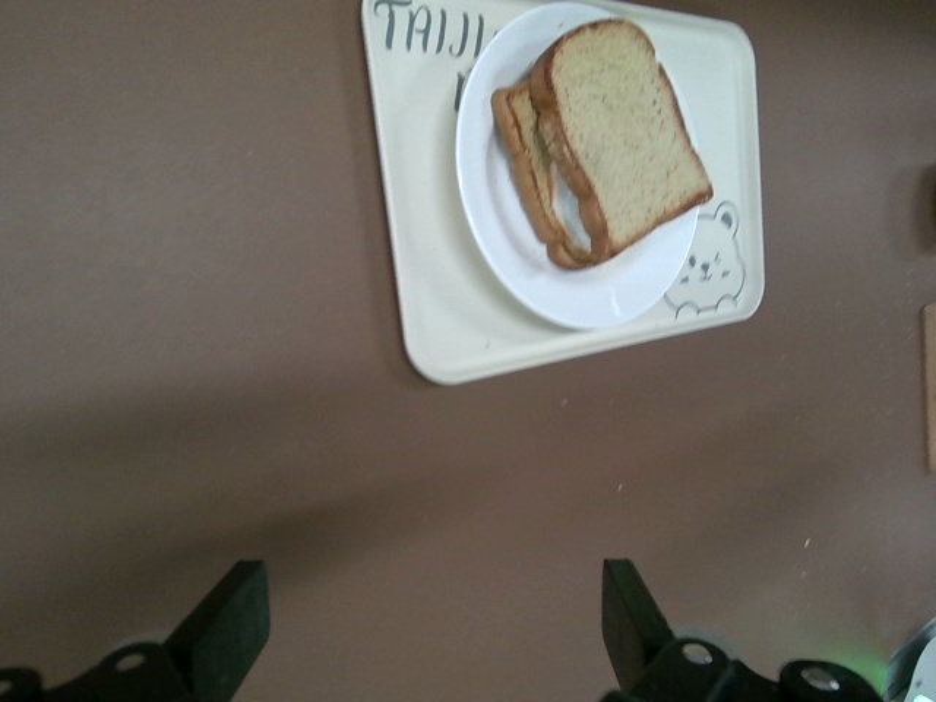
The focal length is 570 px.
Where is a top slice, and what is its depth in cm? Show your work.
Position in the image: (612, 127)
Edges: (572, 31), (656, 226)
Apparent span = √((656 - 572)² + (226 - 31)²) = 212 px
Physical span ≈ 14.0 cm
Depth = focal length · physical span / apparent span = 570 · 14.0 / 212 = 37.6 cm
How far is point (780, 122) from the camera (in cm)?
55.2
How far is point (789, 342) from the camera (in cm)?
58.6
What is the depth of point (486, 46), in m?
0.37
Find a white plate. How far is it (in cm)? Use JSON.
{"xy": [603, 296], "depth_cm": 44.7}
